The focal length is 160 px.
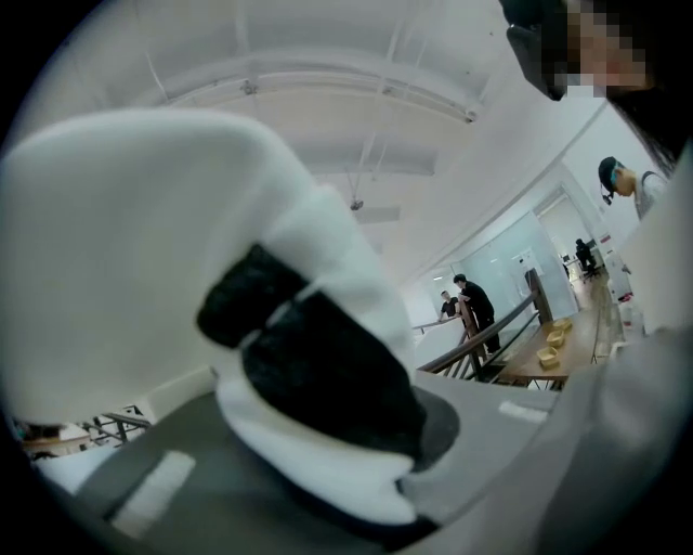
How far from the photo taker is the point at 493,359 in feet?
3.32

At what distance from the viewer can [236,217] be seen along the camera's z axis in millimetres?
90
